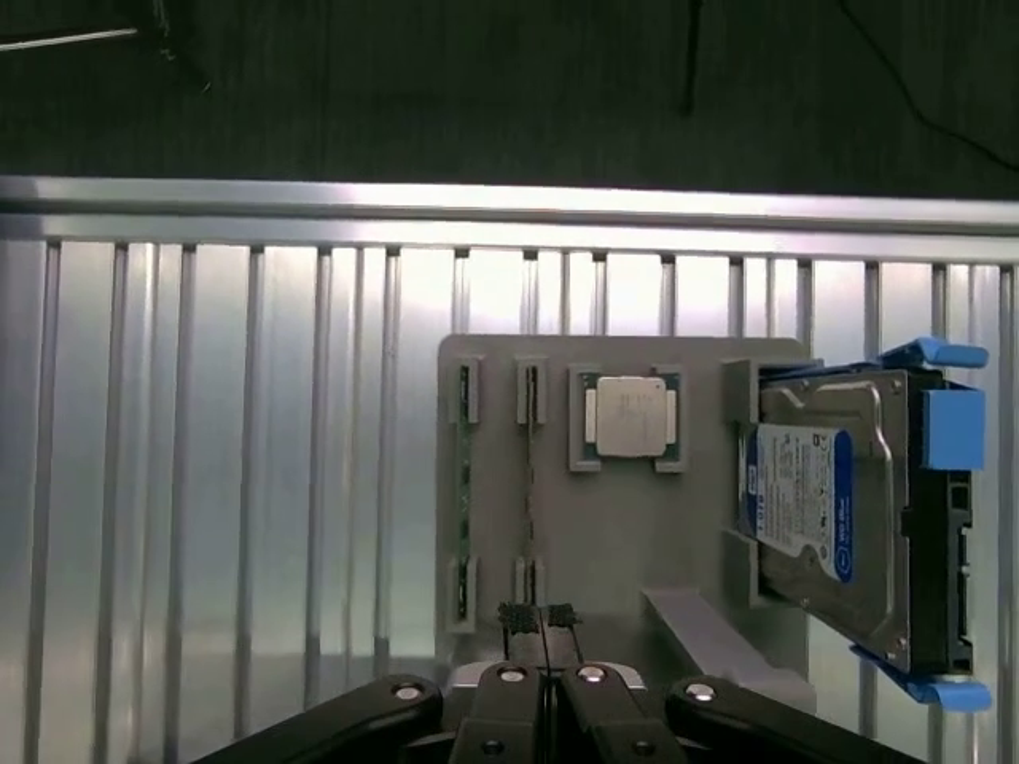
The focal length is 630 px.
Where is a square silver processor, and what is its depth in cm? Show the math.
Position in the image: (631, 405)
Edges: (588, 417), (669, 417)
Size in pixels = 669 - 588 = 81 px
Actual size: about 4.4 cm
Depth = focal length * actual size / size in pixels = 630 * 4.4 / 81 = 34.2 cm
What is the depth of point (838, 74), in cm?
126.1
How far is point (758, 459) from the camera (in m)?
0.318
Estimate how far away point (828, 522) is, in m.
0.250
